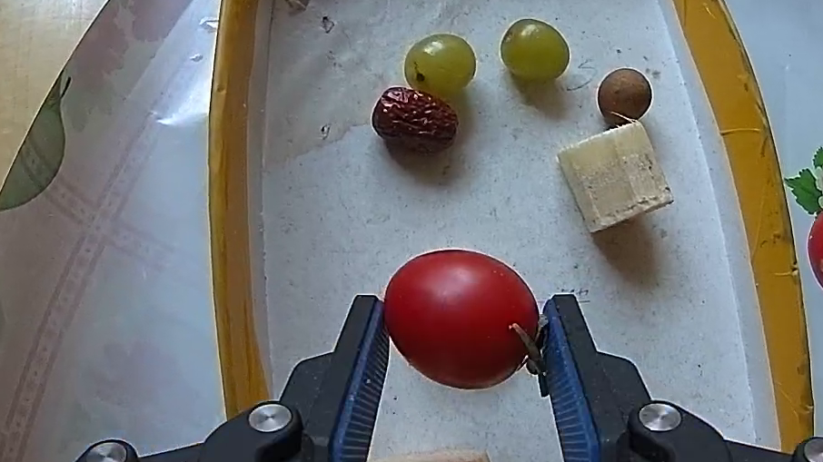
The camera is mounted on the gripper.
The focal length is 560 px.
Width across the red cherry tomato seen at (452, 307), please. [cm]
3.0
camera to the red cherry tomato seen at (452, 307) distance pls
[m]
0.109
